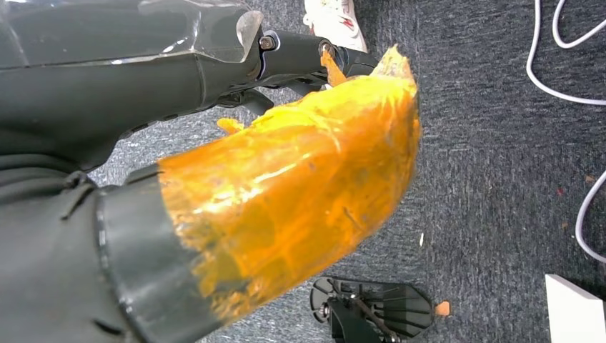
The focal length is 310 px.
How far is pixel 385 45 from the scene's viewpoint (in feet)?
2.191

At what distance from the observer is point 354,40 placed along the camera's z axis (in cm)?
63.9

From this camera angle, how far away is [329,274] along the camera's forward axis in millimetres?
673
